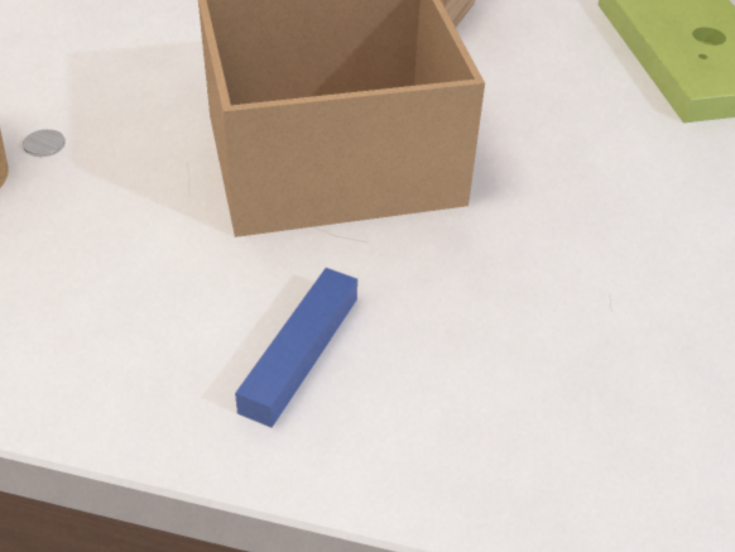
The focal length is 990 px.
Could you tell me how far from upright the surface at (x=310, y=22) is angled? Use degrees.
0

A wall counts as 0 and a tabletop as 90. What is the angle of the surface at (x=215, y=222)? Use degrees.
90

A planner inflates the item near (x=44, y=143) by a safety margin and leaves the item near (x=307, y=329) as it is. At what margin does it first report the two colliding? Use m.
0.16

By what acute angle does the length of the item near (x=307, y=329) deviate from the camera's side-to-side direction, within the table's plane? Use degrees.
65

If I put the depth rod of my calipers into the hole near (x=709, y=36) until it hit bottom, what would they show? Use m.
0.01

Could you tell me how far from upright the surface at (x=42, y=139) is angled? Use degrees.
90

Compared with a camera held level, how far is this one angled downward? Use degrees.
45

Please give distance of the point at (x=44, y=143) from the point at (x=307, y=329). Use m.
0.19

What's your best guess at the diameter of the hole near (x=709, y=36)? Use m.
0.02

